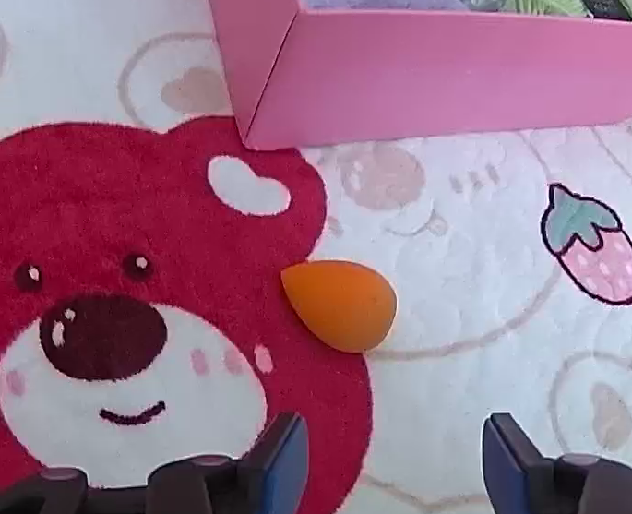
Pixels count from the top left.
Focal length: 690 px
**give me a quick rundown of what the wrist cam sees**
An orange teardrop-shaped item is lying on a soft white blanket printed with a red bear face and a strawberry. A pink box with some things inside sits at the top, cut off by the frame. Dark gripper fingers show at the bottom left and right.

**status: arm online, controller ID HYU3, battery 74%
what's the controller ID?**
The controller ID is HYU3.

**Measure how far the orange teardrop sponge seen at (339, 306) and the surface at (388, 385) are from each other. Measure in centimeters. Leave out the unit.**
4.6

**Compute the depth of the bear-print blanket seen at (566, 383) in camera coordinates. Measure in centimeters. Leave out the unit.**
34.2

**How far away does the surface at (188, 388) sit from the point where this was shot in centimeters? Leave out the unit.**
29.0

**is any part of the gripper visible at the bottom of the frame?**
Yes, both fingers are.

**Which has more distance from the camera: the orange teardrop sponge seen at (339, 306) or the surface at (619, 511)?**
orange teardrop sponge seen at (339, 306)

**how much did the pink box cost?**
Can't tell the price of the box from a photo.

